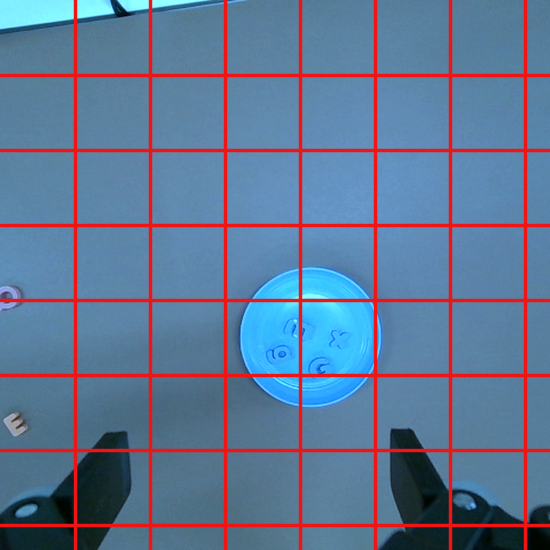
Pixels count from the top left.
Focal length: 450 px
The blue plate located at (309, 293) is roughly 20 centimetres across.
